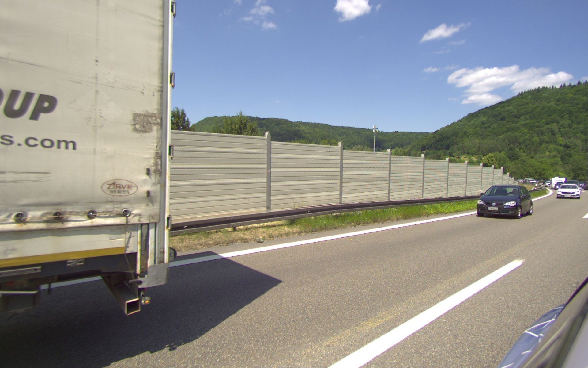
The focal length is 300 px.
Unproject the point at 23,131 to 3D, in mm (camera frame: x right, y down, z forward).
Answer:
(-1757, -310, 2003)

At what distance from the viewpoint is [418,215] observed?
43.2 ft

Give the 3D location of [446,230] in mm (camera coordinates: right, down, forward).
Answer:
(4932, 1505, 9594)

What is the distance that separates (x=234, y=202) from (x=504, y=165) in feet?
109

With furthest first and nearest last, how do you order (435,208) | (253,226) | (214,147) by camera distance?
(435,208) > (214,147) > (253,226)

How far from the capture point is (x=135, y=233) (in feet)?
21.8

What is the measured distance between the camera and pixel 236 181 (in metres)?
10.3

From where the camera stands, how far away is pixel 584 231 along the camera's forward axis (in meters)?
9.37

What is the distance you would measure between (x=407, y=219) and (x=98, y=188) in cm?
1184

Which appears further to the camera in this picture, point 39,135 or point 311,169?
point 311,169

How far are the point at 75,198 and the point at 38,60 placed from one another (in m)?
0.93

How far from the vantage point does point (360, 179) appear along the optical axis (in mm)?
14569

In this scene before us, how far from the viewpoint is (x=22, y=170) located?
2.00 meters

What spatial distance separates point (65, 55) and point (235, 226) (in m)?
7.06

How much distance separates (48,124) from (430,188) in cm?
2044

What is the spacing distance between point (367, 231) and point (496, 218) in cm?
738

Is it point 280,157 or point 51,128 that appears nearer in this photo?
point 51,128

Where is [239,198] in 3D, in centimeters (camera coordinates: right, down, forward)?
(-171, 60, 1037)

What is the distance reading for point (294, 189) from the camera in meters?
11.9

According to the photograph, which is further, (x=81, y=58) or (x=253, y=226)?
(x=253, y=226)

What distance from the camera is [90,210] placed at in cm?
225

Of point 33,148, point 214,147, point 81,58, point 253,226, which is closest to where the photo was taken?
point 33,148

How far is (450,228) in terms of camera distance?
9.98 m
